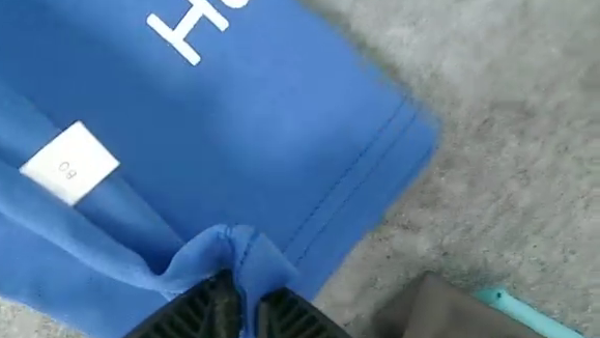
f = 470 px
Sorting the image centre and the small white label at (x=70, y=163) by x descending, which comes first, the object or the centre?
the centre
To drag the dark grey cloth at (x=434, y=318) away from the centre of the photo, which way should it be pulled, left or right?
right
